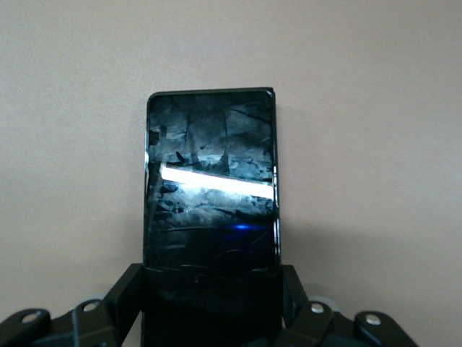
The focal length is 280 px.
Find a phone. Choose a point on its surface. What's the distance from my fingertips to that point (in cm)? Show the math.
Where the fingertips would meet: pixel (214, 276), depth ~ 16.4 cm
Phone: pixel (212, 245), depth ~ 14.6 cm
Forward = object depth - fingertip depth = 14.6 - 16.4 = -1.8 cm
Right of the fingertips ~ 0.0 cm
Down from the fingertips ~ -2.3 cm
Total distance = sqrt(forward**2 + right**2 + down**2) = sqrt((-1.8)**2 + 0.0**2 + (-2.3)**2) = 2.9 cm
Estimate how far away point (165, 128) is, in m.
0.15
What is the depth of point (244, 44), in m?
0.17
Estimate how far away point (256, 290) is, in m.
0.14
